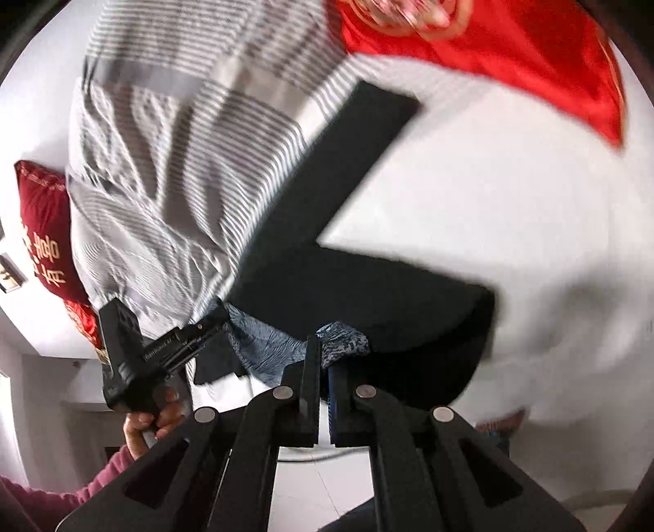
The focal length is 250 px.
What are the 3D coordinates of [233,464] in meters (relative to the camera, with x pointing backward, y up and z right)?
(-0.047, -0.046, -0.023)

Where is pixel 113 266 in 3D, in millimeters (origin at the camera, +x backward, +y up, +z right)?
(-614, 51, -706)

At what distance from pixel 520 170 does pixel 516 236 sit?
0.055 m

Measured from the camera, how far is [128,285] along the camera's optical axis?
2.268ft

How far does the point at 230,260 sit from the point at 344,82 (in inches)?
19.02

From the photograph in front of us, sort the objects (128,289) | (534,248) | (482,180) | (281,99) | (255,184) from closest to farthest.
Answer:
(534,248)
(482,180)
(281,99)
(255,184)
(128,289)

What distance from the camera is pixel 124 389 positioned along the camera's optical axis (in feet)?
0.550

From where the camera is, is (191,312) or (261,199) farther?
(191,312)

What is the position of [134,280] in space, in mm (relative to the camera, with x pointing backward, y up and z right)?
(-674, 4, -650)

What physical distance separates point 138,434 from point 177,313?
708 mm

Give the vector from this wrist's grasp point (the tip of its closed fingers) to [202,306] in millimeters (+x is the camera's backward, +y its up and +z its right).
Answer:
(-607, -43, -394)

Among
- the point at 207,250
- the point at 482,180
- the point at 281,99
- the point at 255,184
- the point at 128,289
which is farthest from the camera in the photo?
the point at 128,289

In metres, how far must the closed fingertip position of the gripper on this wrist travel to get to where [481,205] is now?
0.164

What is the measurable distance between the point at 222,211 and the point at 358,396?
543mm

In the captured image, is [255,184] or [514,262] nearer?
[514,262]

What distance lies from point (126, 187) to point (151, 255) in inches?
9.22

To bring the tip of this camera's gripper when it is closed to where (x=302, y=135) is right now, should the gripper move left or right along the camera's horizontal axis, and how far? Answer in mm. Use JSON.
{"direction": "left", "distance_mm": 32}

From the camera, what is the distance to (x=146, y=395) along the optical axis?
18.7cm

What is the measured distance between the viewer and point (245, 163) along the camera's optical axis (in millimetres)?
436

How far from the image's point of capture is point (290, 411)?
7.3cm

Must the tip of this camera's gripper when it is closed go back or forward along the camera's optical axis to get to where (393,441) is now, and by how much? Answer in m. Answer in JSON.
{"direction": "back", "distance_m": 0.074}

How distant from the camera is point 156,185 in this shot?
42.4 centimetres

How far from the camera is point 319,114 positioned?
0.895 ft

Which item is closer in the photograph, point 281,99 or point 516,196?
point 516,196

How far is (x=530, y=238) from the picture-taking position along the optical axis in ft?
0.453

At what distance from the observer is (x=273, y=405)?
0.071m

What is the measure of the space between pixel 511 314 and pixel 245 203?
49.5cm
